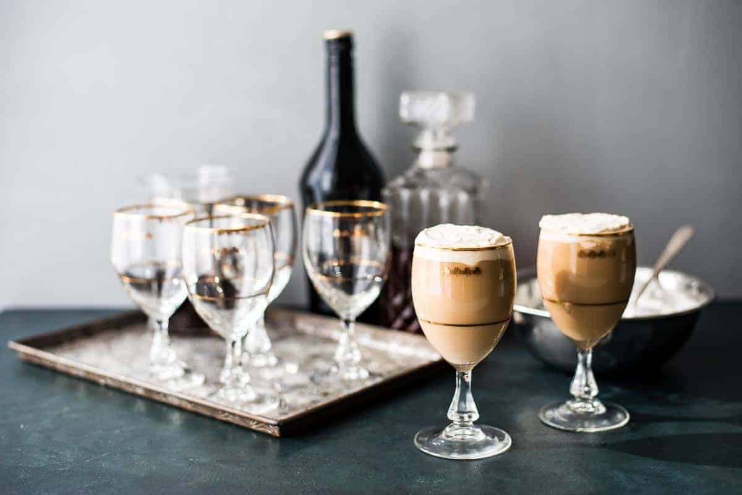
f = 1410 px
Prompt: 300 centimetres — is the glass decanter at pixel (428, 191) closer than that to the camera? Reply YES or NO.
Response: YES.

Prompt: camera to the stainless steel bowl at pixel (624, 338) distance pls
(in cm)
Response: Roughly 113.1 centimetres.

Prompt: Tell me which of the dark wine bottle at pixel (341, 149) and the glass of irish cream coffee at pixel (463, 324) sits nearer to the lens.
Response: The glass of irish cream coffee is closest.

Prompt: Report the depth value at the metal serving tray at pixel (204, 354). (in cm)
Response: Its depth is about 124.6 centimetres.

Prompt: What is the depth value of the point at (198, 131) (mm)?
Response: 1405 millimetres or so.

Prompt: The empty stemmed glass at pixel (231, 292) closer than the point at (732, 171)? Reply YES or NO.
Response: YES.

